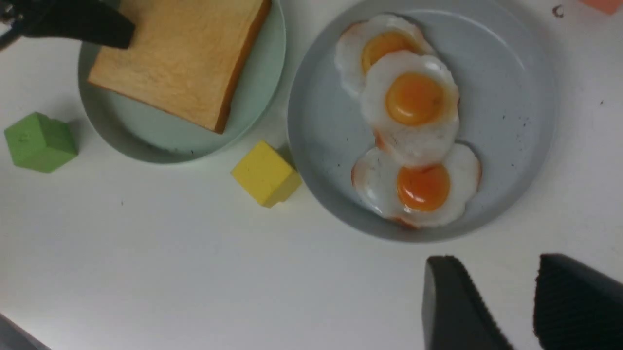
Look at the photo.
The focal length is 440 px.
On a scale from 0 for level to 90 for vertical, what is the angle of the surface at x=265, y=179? 0°
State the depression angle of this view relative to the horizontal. 73°
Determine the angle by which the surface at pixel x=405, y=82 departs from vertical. 78°
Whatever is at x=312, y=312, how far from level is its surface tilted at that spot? 0°
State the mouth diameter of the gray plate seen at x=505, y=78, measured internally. 18.4 centimeters
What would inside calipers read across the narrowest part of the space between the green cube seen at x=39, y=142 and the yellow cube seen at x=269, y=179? 15.8 centimeters
